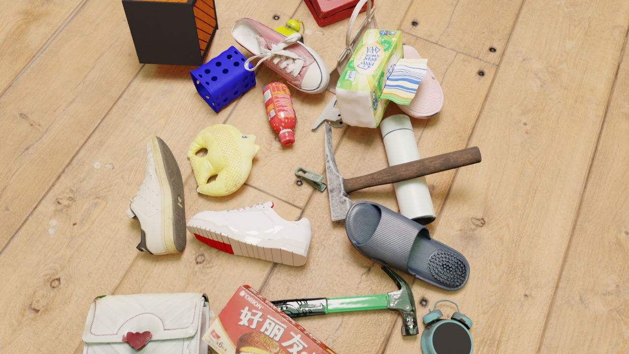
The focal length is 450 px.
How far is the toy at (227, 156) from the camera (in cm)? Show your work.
Edge pixels: (187, 152), (258, 152)
Physical span parallel to the image plane ≈ 14.8 cm
Span in the image = 258 - 187 = 71 px
Distance = focal length * physical span / span in the image = 450 * 14.8 / 71 = 93.8 cm
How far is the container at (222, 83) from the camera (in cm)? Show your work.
Edge pixels: (196, 89), (246, 58)
Physical span parallel to the image plane ≈ 13.0 cm
Span in the image = sqrt((246 - 196)^2 + (89 - 58)^2) = 59 px
Distance = focal length * physical span / span in the image = 450 * 13.0 / 59 = 99.2 cm
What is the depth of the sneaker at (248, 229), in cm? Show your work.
Edge pixels: (188, 220), (310, 244)
Physical span parallel to the image plane ≈ 24.0 cm
Span in the image = sqrt((310 - 188)^2 + (244 - 220)^2) = 124 px
Distance = focal length * physical span / span in the image = 450 * 24.0 / 124 = 87.1 cm
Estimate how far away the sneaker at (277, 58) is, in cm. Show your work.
Edge pixels: (231, 34), (329, 73)
Physical span parallel to the image plane ≈ 22.2 cm
Span in the image = sqrt((329 - 231)^2 + (73 - 34)^2) = 105 px
Distance = focal length * physical span / span in the image = 450 * 22.2 / 105 = 95.1 cm
